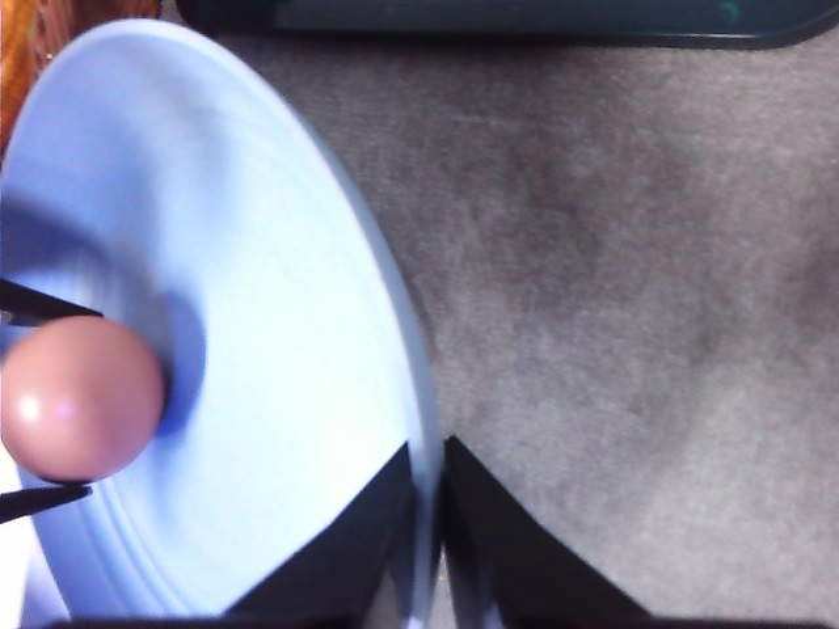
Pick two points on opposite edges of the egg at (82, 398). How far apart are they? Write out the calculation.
Real size ≈ 5.0 cm
Edges: (82, 316), (82, 481)
Size in pixels = 481 − 316 = 165 px
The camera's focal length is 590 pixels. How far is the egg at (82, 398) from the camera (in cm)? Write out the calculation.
Distance from the camera = focal length × real size / size in pixels = 590 × 5.0 / 165 = 17.9 cm
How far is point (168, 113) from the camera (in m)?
0.156
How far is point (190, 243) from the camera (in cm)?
17.8
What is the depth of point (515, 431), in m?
0.190
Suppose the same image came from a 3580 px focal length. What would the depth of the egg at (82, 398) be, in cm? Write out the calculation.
Distance from the camera = focal length × real size / size in pixels = 3580 × 5.0 / 165 = 108.5 cm
